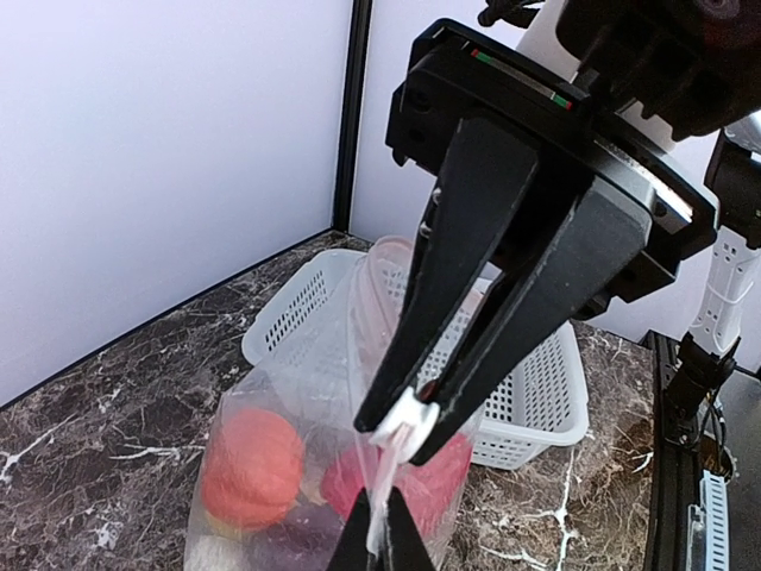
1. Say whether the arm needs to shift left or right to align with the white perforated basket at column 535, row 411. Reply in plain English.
Right, that's it.
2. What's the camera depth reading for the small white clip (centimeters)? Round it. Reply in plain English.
It's roughly 8 centimetres from the lens.
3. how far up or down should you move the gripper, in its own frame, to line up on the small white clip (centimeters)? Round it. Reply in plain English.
Roughly 3 centimetres up.
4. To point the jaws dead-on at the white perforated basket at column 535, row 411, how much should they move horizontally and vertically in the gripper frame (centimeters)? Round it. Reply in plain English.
It's 19 centimetres right and 22 centimetres down in the gripper's frame.
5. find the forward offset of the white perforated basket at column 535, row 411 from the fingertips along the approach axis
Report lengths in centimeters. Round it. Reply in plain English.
Approx. 28 centimetres.
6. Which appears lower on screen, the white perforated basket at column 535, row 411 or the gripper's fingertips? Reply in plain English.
The gripper's fingertips are lower in the photo.
